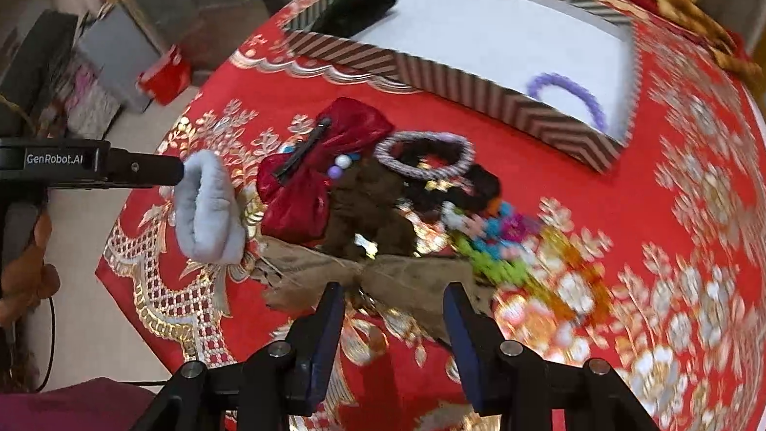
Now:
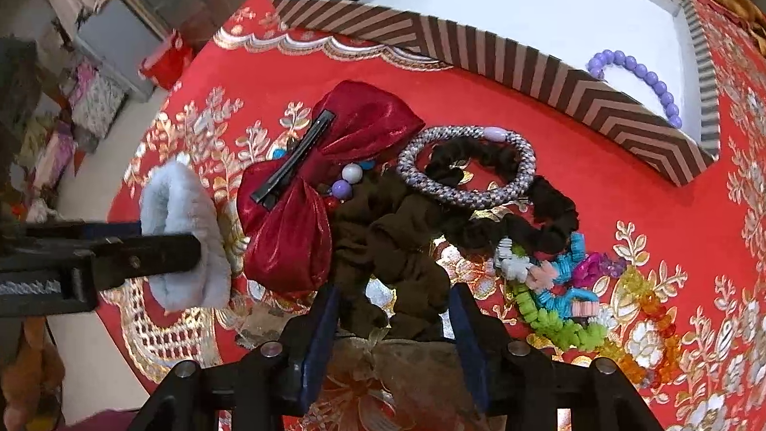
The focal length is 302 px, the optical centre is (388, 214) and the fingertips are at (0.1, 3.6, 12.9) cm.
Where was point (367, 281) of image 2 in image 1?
[354, 235]
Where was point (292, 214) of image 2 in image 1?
[300, 187]
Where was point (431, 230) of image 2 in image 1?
[399, 196]
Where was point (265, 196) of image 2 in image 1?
[281, 174]
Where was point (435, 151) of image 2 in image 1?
[403, 146]
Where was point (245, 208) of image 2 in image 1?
[262, 186]
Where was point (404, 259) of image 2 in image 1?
[382, 214]
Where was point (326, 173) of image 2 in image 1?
[325, 161]
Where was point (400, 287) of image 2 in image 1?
[377, 235]
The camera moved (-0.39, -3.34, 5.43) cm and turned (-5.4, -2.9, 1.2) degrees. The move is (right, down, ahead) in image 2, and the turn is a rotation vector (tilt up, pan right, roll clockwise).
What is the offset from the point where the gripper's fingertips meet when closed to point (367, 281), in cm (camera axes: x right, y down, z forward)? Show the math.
In image 1: (354, 235)
Lens distortion: small
With the camera's turn undone = (354, 235) rotated by (5.4, 2.9, -1.2) degrees = (370, 207)
Shift in y = 207 − 281 = -74 px
Pixels from centre = 207 − 214 = -7 px
Depth = (focal length × move down − pixels from centre × move ahead) / shift = (302 × (-3.34) − (-7) × 5.43) / (-74) = (-1008.68 − (-38.01)) / (-74) = -970.67 / (-74) = 13.1 cm
Right of the camera = (x − centre x) × depth / focal length = (367 − 388) × 13.1 / 302 = -0.9 cm
Down from the camera = (y − centre y) × depth / focal length = (281 − 214) × 13.1 / 302 = 2.9 cm
From the fingertips = (right, down, depth) − fingertips = (-0.9, 2.9, 13.1) − (0.1, 3.6, 12.9) = (-1.0, -0.7, 0.2) cm
Between the fingers? yes
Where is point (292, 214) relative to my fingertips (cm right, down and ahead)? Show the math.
In image 1: (300, 187)
Lens distortion: small
With the camera's turn undone = (300, 187) rotated by (5.4, 2.9, -1.2) degrees = (315, 160)
Shift in y = 160 − 214 = -54 px
Pixels from centre = 160 − 214 = -54 px
Depth = (focal length × move down − pixels from centre × move ahead) / shift = (302 × (-3.34) − (-54) × 5.43) / (-54) = (-1008.68 − (-293.22)) / (-54) = -715.46 / (-54) = 13.2 cm
Right of the camera ≈ -4.4 cm
Down from the camera ≈ 0.0 cm
From the fingertips = (right, down, depth) − fingertips = (-4.4, 0.0, 13.2) − (0.1, 3.6, 12.9) = (-4.5, -3.6, 0.3) cm
Between the fingers? no
